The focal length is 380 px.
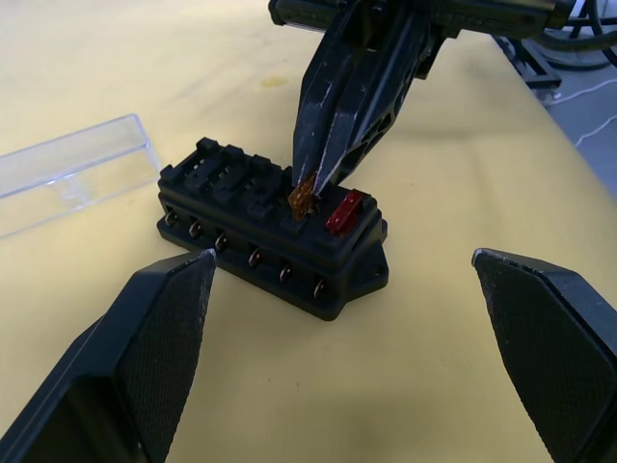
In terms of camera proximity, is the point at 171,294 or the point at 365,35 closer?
the point at 171,294

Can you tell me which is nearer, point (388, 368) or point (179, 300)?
point (179, 300)

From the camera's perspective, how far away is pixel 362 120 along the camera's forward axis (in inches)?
4.63

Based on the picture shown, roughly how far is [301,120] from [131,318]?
0.086 meters

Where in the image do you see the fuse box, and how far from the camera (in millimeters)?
[272, 227], 138 millimeters

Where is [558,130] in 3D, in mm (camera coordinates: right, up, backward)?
(147, 59, -216)

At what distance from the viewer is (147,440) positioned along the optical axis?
6.4 cm

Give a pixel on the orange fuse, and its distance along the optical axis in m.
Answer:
[302, 195], 0.129 m

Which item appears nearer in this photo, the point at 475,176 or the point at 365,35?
the point at 365,35

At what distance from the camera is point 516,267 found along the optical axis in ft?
0.276

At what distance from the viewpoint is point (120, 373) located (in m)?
0.058

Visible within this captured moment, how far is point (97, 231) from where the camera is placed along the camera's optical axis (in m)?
0.185

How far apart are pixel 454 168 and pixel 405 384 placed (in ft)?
0.390

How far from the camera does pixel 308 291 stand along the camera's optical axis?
0.142 m

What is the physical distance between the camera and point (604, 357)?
59 millimetres

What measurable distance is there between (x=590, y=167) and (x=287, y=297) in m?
0.174

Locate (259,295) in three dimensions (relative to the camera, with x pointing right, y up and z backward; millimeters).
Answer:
(-19, -26, -154)

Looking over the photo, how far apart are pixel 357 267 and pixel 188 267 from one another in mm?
74

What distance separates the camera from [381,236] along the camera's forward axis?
0.160 meters
